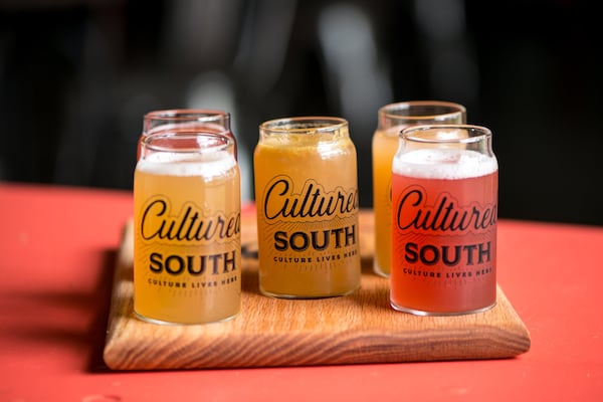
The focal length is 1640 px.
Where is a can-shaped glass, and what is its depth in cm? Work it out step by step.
Position in the image: (444, 221)
Edge pixels: (440, 314), (446, 127)
Size in pixels = sqrt((446 - 440)^2 + (314 - 127)^2) = 187 px
Real size: about 9.3 cm
Distance from the camera = focal length * real size / size in pixels = 1640 * 9.3 / 187 = 81.6 cm
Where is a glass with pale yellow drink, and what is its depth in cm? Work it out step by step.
Position in the image: (186, 228)
Edge pixels: (186, 134), (186, 323)
Size in pixels = 323 - 134 = 189 px
Real size: about 9.4 cm
Distance from the camera = focal length * real size / size in pixels = 1640 * 9.4 / 189 = 81.6 cm
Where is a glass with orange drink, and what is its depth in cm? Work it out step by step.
Position in the image: (306, 208)
Edge pixels: (304, 118), (310, 296)
Size in pixels = sqrt((310 - 304)^2 + (296 - 118)^2) = 178 px
Real size: about 9.3 cm
Distance from the camera = focal length * real size / size in pixels = 1640 * 9.3 / 178 = 85.7 cm
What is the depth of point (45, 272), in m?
0.959
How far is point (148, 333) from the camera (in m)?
0.797
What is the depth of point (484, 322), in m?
0.801
